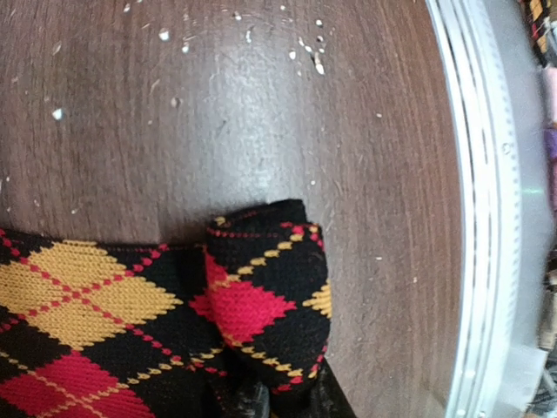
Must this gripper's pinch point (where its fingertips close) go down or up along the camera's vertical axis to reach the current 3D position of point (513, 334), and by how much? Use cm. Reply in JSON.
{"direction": "down", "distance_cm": 8.0}

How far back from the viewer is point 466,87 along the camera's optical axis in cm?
16.9

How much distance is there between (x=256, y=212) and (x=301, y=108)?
4.5cm

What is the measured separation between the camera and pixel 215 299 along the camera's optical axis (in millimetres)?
71

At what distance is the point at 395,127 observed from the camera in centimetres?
12.9

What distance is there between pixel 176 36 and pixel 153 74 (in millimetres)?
16

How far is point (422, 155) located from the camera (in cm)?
14.0

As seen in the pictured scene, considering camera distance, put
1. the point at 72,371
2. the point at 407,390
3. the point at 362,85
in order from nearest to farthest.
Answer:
the point at 72,371, the point at 362,85, the point at 407,390

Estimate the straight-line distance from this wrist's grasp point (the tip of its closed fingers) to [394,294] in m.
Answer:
0.067

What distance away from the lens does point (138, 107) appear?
0.248ft

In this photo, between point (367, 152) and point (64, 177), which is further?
point (367, 152)

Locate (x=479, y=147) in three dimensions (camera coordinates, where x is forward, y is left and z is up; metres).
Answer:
(0.176, -0.140, 0.051)

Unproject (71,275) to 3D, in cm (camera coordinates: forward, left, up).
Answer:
(6.2, 5.6, -1.5)

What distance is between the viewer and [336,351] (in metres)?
0.116

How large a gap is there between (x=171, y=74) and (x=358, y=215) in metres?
0.087

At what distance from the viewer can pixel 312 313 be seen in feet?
0.237

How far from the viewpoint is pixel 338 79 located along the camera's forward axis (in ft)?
0.365

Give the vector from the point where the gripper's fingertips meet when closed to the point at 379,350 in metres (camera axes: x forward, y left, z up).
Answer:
(0.037, -0.045, -0.012)

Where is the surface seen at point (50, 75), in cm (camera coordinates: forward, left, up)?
(6.0, 7.0, 4.2)

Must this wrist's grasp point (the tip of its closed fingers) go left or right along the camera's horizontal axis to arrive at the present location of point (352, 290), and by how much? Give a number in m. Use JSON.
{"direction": "right", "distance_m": 0.027}

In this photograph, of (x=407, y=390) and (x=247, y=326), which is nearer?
(x=247, y=326)

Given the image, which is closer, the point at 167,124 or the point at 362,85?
the point at 167,124

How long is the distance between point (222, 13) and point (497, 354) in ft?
1.151

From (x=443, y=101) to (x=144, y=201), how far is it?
16.9 centimetres

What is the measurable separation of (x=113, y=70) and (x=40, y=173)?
37 millimetres

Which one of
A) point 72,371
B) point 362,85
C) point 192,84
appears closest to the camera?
point 72,371

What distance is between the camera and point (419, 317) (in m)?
0.145
